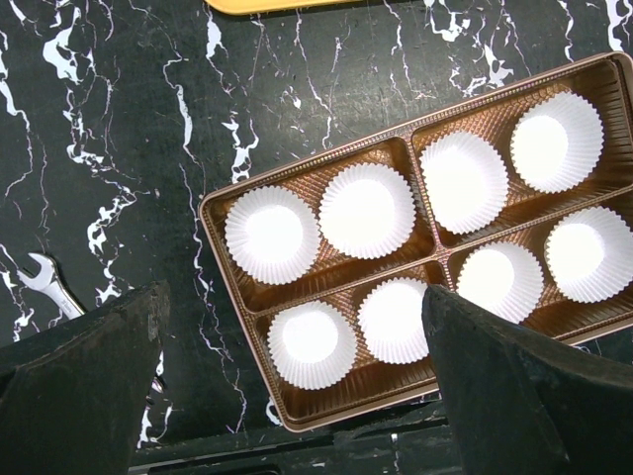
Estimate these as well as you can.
direct distance the brown box located at <216, 237>–the small spanner located at <52, 282>:
6.6 inches
the small spanner located at <52, 282> distance from viewpoint:
14.4 inches
the point at <529, 41> farther than the point at <504, 333> by:
10.0 inches
depth reading for the brown box located at <216, 237>:
12.5 inches
the point at <107, 166> distance from lens:
14.0 inches
